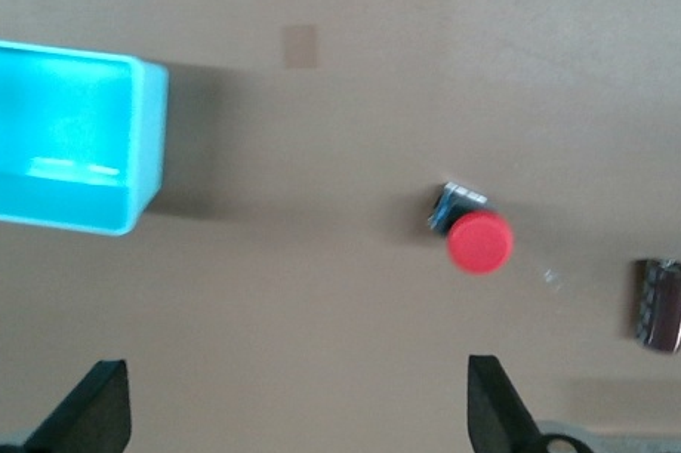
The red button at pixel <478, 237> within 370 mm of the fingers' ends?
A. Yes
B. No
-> A. Yes
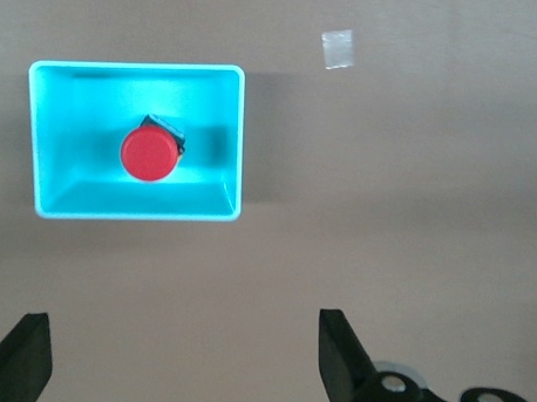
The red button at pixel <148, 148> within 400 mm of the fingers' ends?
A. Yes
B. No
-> A. Yes
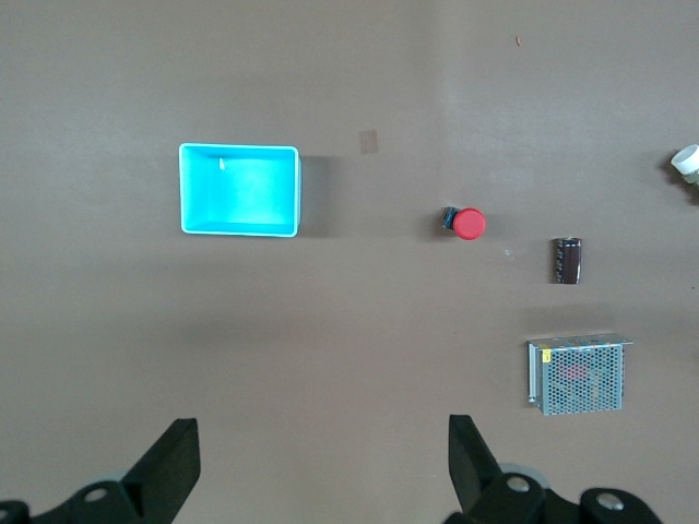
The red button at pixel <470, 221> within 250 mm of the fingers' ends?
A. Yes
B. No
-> B. No
